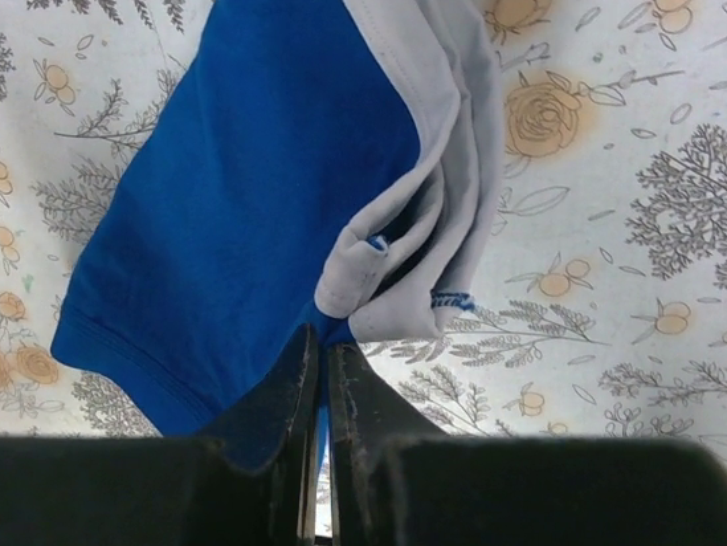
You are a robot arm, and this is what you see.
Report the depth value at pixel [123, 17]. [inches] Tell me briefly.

About 8.3 inches from the camera.

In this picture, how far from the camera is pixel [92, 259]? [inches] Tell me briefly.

Roughly 9.7 inches.

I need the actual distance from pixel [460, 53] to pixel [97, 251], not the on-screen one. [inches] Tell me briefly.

~6.9 inches

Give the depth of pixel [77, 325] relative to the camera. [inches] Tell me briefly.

10.0 inches or so.

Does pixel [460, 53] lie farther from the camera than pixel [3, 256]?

no

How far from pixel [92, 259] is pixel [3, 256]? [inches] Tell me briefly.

The distance is about 2.8 inches.

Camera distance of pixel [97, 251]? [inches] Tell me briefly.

Estimated at 9.7 inches.

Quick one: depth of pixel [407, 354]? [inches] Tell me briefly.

Around 10.4 inches.

